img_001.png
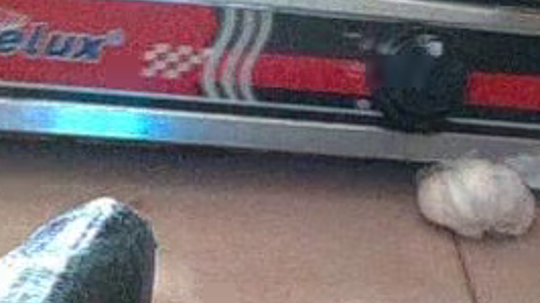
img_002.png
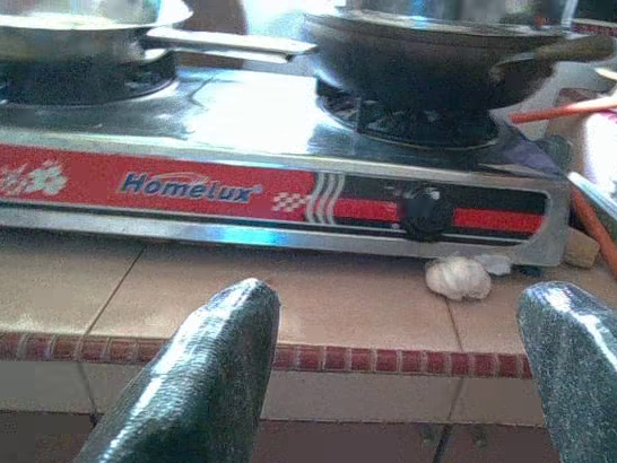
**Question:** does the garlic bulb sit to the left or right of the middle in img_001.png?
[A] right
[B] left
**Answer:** [A]

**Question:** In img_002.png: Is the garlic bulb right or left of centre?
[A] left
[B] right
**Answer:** [B]

